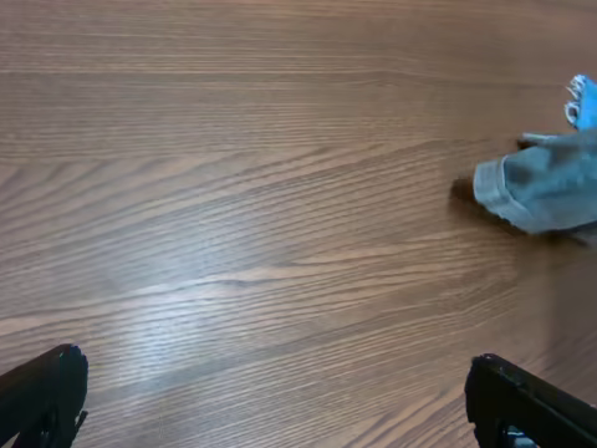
[INFO] sideways offset of the cloth located at x=586, y=184 from fingertips: Right: 303 mm
[INFO] forward fingertip travel left to the cloth located at x=586, y=184: 304 mm
